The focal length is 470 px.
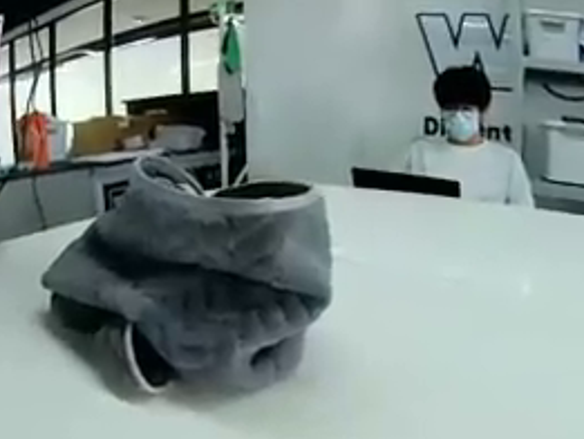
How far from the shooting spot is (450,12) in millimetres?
3030

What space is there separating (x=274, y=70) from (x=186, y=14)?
1.366 metres

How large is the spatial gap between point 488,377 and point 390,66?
3280 millimetres

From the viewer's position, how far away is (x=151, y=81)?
14.625 feet

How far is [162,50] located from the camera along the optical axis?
4350 mm

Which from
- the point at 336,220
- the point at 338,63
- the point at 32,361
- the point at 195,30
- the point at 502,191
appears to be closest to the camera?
the point at 32,361

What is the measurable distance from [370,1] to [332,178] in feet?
4.562

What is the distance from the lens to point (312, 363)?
332 mm

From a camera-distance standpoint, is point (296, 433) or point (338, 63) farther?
point (338, 63)

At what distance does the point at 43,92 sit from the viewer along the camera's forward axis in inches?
200.42

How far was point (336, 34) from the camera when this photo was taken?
326.4 centimetres

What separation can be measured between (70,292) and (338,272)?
30.4 centimetres

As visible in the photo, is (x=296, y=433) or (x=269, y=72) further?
(x=269, y=72)

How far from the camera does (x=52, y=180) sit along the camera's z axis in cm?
202.3

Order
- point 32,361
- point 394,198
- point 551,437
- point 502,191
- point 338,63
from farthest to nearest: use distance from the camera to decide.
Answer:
point 338,63, point 502,191, point 394,198, point 32,361, point 551,437

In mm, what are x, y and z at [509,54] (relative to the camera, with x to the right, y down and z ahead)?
(1552, -1197, 2979)

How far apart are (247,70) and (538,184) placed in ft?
7.735

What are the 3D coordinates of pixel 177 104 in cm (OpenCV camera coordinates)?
(-94.2, -98.5, 381.9)

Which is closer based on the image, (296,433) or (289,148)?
(296,433)

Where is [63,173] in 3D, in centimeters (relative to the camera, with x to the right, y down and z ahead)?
(-109.0, -24.2, 208.3)

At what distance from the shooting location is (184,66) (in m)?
4.248

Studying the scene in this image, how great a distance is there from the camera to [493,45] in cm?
300.5

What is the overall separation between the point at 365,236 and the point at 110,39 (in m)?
4.793
